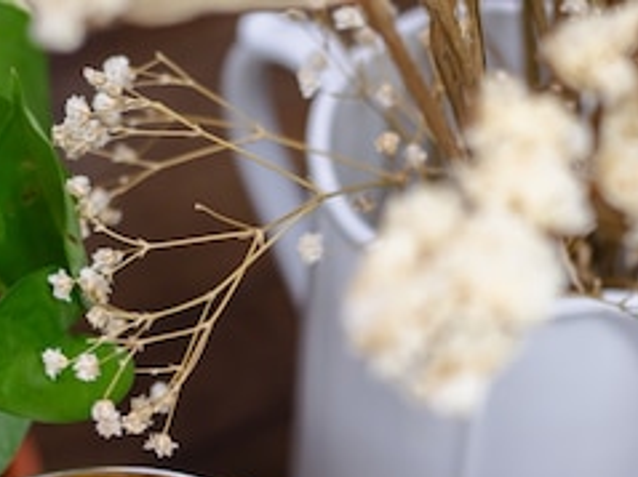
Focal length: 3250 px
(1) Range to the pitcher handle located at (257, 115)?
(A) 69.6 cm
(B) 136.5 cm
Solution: A
